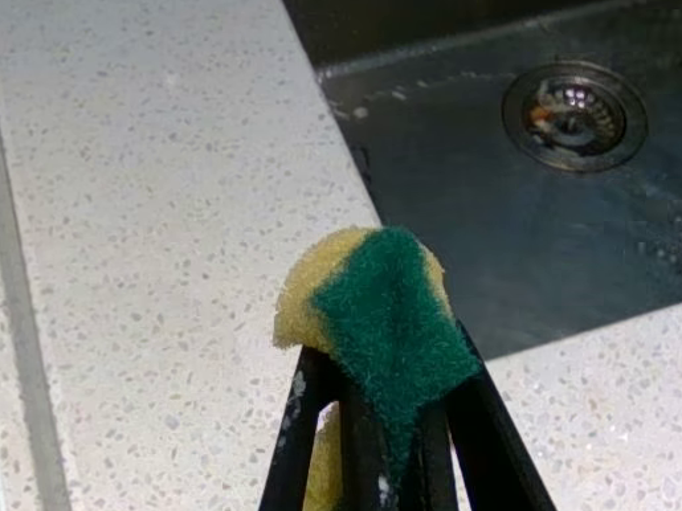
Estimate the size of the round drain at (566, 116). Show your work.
Physical size ≈ 11.3 cm
Edge pixels: (503, 116), (645, 116)
Apparent size = 645 - 503 = 142 px
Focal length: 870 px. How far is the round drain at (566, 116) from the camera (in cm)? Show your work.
Depth = focal length × physical size / apparent size = 870 × 11.3 / 142 = 69.2 cm
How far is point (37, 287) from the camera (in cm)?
36.5
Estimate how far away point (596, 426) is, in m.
0.31
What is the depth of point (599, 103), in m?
0.69
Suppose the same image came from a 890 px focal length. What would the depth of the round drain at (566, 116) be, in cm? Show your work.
Depth = focal length × physical size / apparent size = 890 × 11.3 / 142 = 70.8 cm
